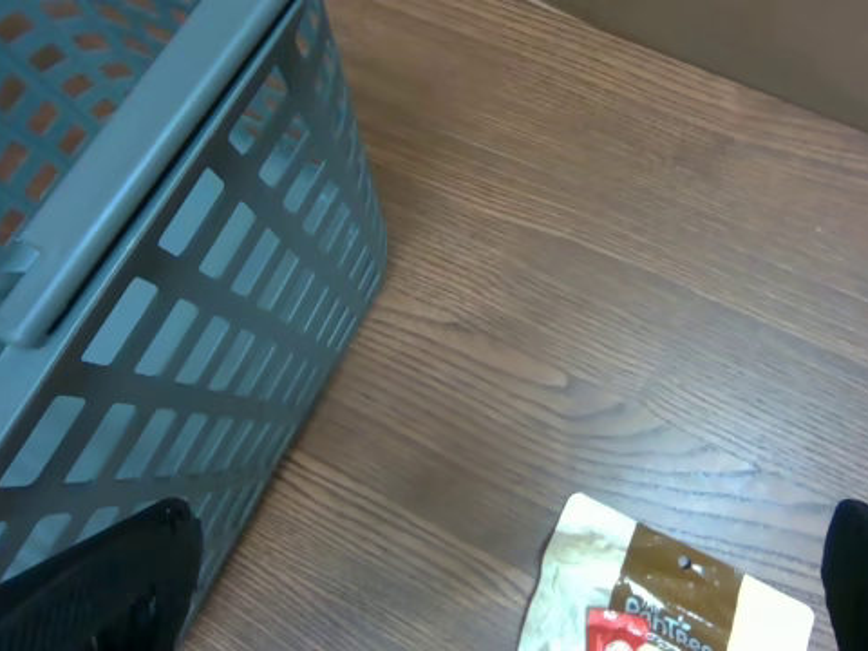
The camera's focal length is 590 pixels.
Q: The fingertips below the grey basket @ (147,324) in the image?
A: Yes
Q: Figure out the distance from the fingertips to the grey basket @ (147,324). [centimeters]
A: Approx. 14.5 cm
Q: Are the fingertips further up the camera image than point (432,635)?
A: Yes
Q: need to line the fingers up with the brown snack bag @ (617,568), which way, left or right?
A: Right
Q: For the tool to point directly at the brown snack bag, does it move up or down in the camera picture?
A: Down
